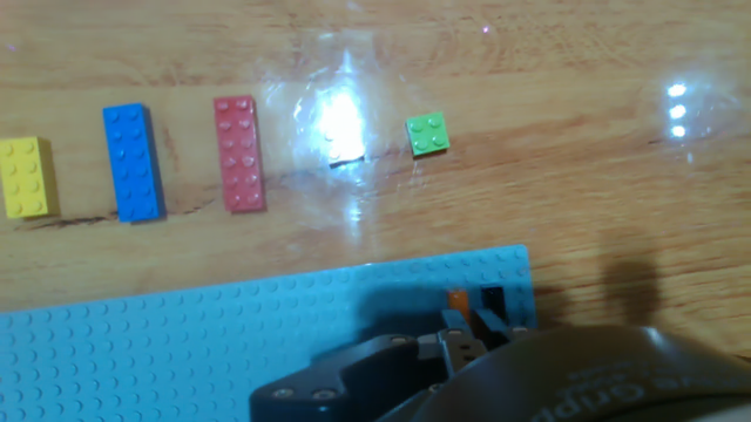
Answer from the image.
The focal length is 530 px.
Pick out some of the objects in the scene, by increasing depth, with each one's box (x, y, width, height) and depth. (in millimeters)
yellow lego brick: [0, 137, 60, 81], 218 mm
blue lego brick: [103, 103, 62, 120], 223 mm
red lego brick: [214, 96, 51, 116], 225 mm
blue lego baseplate: [0, 245, 536, 177], 230 mm
green lego brick: [406, 113, 43, 43], 231 mm

